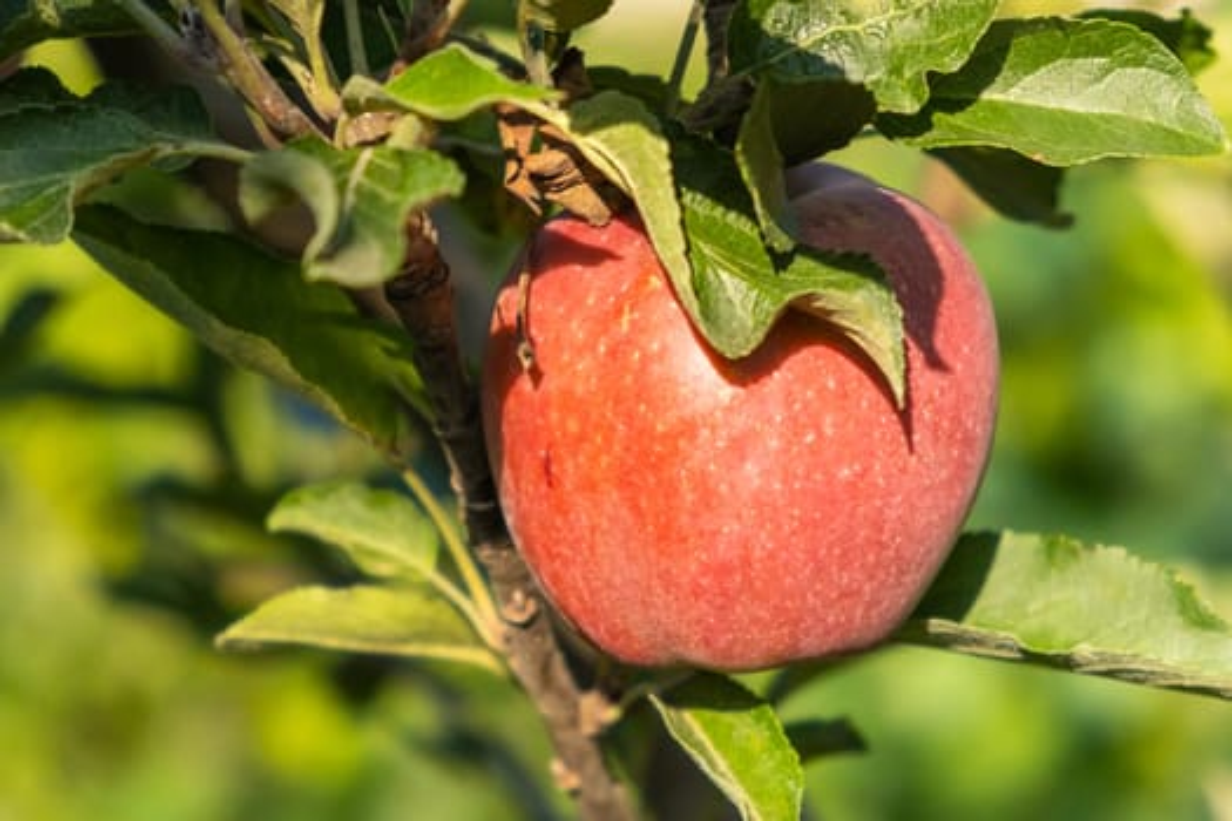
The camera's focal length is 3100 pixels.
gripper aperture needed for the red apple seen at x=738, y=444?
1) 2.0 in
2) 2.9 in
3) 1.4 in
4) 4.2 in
2
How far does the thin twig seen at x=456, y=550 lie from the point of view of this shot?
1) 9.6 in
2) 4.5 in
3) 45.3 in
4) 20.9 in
4
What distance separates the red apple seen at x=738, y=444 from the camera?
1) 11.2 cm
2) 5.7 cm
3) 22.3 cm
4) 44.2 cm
4
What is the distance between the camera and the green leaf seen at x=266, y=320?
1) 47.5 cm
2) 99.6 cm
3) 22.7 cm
1
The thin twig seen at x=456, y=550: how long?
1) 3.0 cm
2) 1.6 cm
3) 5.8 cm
1
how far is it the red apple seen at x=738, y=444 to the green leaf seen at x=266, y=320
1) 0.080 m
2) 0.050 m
1
